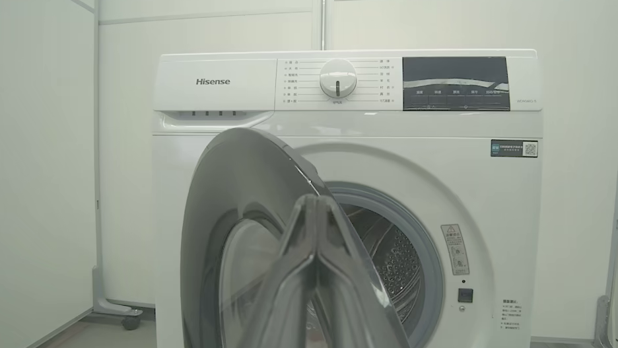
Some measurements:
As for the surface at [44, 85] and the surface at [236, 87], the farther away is the surface at [44, 85].
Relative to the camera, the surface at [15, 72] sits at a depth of 82.6 centimetres.
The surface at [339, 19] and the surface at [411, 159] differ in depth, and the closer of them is the surface at [411, 159].
